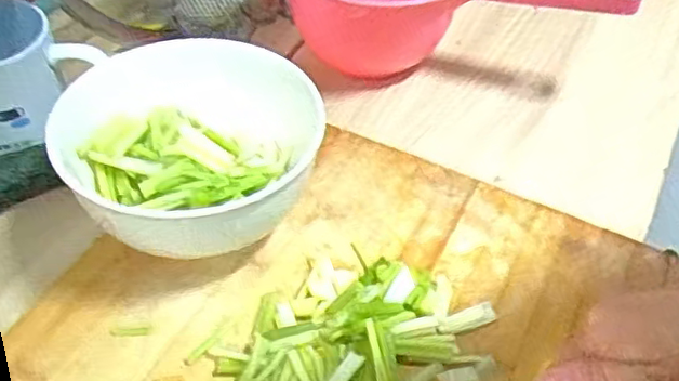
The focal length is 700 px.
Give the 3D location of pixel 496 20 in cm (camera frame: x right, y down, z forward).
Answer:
(14.5, -15.7, 64.4)

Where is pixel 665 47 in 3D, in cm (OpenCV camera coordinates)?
(30.9, -13.6, 66.4)

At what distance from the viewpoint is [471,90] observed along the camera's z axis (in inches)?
23.17

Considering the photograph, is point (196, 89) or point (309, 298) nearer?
point (309, 298)

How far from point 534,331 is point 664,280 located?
0.315ft

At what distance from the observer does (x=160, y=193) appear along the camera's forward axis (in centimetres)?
40.4

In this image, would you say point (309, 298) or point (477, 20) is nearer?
point (309, 298)

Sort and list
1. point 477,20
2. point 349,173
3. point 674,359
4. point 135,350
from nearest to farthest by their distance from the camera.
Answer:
1. point 674,359
2. point 135,350
3. point 349,173
4. point 477,20

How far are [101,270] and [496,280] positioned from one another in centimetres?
24.2

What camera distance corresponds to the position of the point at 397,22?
531 mm

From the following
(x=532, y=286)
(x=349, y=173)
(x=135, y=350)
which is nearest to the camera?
(x=135, y=350)

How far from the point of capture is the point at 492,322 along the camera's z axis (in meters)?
0.408

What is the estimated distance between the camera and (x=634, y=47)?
65.9 cm

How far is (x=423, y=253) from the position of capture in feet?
1.449

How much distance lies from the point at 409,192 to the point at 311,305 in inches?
4.67

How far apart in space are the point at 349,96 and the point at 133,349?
10.83 inches

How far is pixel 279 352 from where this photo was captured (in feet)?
1.228

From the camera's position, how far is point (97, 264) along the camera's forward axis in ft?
1.400

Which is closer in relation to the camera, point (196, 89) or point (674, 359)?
point (674, 359)

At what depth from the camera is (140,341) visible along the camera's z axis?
39.2cm

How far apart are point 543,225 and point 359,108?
0.184 metres

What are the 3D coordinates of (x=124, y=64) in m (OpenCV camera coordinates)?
(-0.138, -0.081, 0.450)

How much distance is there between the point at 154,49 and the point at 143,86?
27 mm
